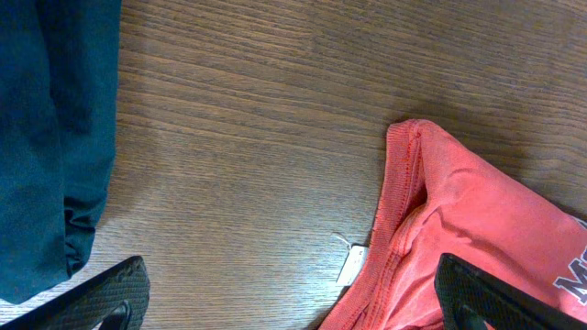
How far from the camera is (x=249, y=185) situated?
0.170 meters

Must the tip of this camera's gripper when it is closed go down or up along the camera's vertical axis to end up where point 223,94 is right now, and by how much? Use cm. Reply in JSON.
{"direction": "up", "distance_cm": 7.0}

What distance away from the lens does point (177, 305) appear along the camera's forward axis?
186mm

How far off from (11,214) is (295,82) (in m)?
0.131

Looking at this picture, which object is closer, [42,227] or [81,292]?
[81,292]

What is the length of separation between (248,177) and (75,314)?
0.109 m

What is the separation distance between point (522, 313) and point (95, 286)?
0.316 feet

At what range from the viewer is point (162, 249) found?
0.566 feet

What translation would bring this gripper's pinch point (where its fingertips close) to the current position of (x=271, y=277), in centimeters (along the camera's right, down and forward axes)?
(-1.4, 3.9, 9.8)

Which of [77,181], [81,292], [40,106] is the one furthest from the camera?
[77,181]

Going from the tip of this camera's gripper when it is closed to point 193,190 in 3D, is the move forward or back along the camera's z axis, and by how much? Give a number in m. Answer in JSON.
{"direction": "forward", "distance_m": 0.069}

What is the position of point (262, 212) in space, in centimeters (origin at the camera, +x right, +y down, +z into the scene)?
(-1.9, 2.8, 17.7)

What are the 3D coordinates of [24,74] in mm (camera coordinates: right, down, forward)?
(-96, -32, 105)

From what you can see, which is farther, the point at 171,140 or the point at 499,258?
the point at 499,258

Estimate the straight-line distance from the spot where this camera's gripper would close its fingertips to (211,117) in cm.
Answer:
9.3

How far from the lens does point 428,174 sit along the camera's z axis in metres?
0.177

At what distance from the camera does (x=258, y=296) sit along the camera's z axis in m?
0.196

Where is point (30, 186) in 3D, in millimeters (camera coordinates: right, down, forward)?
(-100, 8, 112)

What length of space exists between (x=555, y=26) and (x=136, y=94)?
0.238 metres

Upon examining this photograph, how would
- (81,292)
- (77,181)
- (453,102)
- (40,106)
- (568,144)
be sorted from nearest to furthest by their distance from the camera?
(81,292) → (40,106) → (77,181) → (453,102) → (568,144)

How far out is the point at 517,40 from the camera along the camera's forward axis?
0.173 m

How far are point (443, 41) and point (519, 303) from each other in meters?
0.146

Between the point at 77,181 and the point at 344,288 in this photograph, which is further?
the point at 344,288

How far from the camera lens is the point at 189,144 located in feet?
0.513

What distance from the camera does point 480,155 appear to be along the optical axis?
194mm

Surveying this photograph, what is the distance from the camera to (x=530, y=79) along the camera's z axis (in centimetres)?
18.3

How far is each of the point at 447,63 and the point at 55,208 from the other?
205 mm
